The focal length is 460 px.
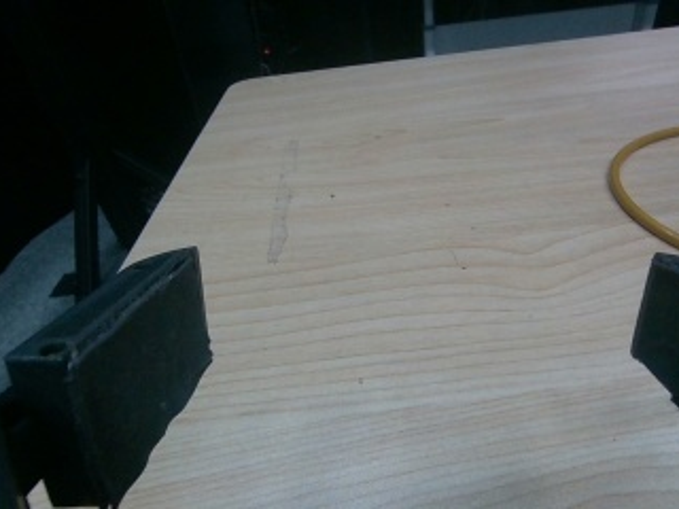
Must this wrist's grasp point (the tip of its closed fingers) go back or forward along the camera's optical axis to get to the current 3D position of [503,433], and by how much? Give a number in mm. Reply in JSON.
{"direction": "forward", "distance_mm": 25}

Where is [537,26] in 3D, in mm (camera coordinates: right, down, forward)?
(701, -807, 1566)

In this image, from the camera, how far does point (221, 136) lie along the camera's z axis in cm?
38.2

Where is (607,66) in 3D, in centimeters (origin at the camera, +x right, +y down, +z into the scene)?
(24.2, -17.0, 39.4)

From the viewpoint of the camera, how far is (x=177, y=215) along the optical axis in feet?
0.93

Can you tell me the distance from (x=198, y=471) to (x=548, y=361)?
121mm

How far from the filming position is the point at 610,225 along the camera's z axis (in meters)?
0.21

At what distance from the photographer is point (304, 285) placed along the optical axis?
8.33 inches

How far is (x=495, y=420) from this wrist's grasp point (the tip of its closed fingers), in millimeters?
62

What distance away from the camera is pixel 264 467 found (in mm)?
142

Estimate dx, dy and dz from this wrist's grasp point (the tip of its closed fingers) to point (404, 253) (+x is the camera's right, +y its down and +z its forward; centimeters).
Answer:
(1.2, -0.8, 10.8)

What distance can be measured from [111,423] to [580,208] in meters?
0.23

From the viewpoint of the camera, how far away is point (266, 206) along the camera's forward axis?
0.906ft

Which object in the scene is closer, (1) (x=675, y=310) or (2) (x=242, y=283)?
(1) (x=675, y=310)

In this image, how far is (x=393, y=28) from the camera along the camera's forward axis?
1635 millimetres

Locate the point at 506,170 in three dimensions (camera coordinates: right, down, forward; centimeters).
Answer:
(10.1, -5.1, 27.2)

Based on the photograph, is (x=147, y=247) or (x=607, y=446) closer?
(x=607, y=446)

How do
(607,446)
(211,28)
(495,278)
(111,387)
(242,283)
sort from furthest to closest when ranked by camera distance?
1. (211,28)
2. (242,283)
3. (495,278)
4. (607,446)
5. (111,387)

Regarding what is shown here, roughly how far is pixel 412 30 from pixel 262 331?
66.31 inches

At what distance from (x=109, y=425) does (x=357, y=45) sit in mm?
1806

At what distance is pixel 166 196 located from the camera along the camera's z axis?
0.31 metres

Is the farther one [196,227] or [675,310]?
[196,227]

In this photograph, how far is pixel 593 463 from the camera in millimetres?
126

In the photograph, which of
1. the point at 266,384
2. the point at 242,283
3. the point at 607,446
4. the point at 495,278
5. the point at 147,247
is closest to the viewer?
the point at 607,446

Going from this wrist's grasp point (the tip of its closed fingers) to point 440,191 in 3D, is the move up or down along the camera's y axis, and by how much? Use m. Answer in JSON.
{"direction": "up", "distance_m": 0.044}

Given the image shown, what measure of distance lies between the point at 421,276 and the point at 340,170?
12.4 centimetres

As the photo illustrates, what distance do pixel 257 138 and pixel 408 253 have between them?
19.9 centimetres
